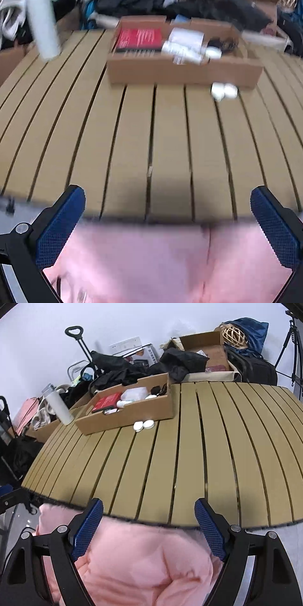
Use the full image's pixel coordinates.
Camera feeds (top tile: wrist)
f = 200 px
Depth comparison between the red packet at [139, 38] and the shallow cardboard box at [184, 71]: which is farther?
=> red packet
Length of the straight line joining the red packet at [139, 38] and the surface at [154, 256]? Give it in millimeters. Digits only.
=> 435
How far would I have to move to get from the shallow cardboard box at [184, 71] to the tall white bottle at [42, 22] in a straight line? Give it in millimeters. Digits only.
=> 362
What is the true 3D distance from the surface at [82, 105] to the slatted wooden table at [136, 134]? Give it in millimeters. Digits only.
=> 126
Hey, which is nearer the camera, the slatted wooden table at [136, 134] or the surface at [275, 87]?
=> slatted wooden table at [136, 134]
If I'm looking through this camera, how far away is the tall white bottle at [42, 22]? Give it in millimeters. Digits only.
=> 341
